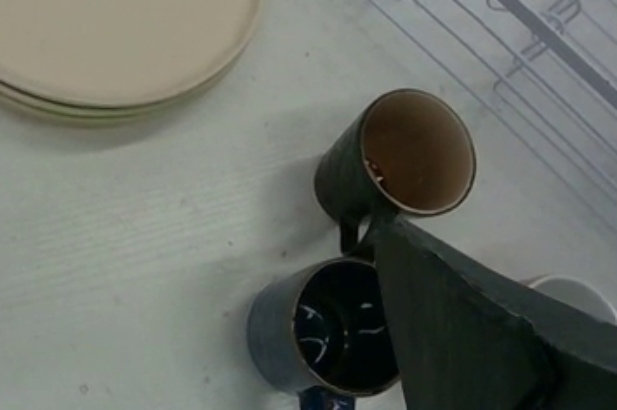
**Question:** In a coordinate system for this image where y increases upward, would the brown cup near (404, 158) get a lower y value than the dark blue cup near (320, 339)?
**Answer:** no

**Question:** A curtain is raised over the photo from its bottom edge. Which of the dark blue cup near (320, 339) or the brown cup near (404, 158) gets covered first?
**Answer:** the dark blue cup

